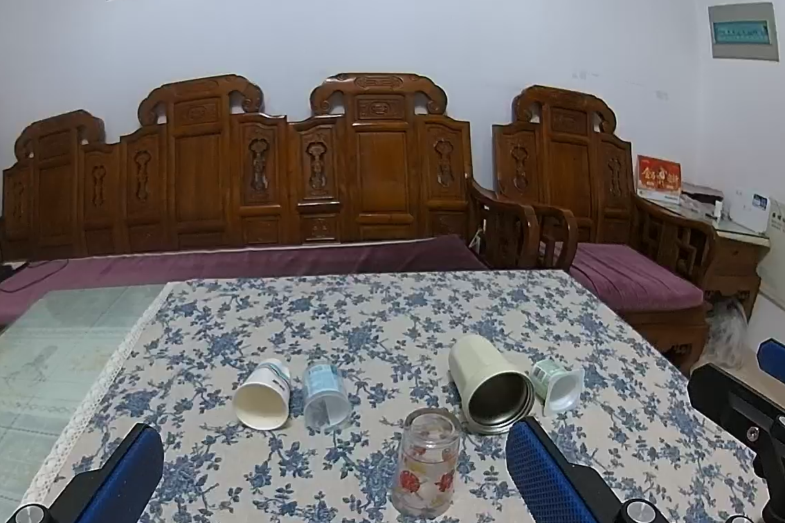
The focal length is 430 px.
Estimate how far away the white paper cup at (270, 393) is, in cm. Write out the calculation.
True span ≈ 6.6 cm
Opposite edges: (236, 391), (289, 395)
Span in pixels = √((289 − 236)² + (395 − 391)²) = 53 px
Distance = focal length × true span ÷ span in pixels = 430 × 6.6 ÷ 53 = 53.5 cm
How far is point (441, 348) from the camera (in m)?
0.687
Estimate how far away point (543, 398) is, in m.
0.526
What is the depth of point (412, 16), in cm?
136.7
